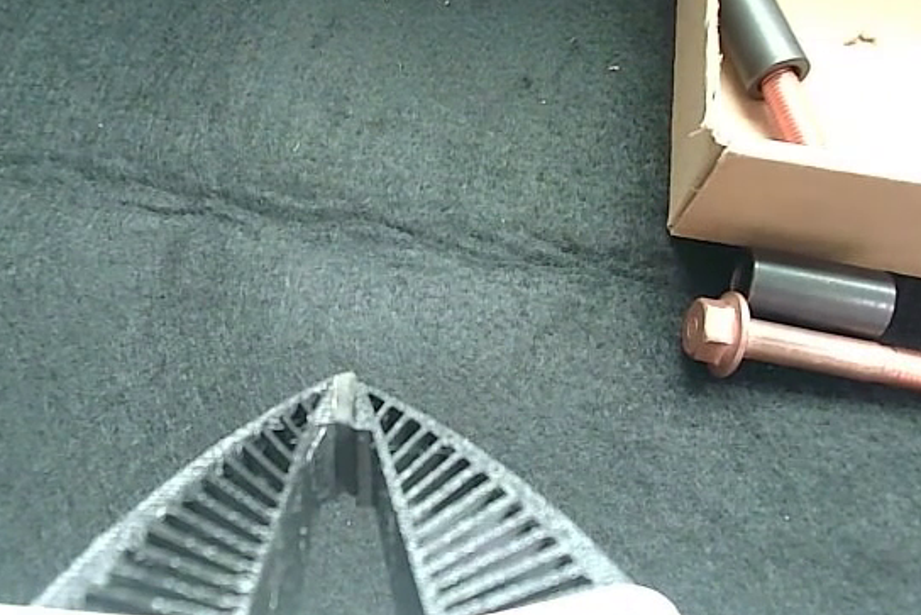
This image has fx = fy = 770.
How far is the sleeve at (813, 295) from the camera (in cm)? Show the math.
True size ~ 1.5 cm
Opposite edges: (808, 327), (819, 263)
Size in the image = sqrt((819 - 808)**2 + (327 - 263)**2) = 65 px
Depth = focal length * true size / size in the image = 770 * 1.5 / 65 = 17.8 cm
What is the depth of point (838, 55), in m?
0.23
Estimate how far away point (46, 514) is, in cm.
15.9
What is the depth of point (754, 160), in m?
0.17
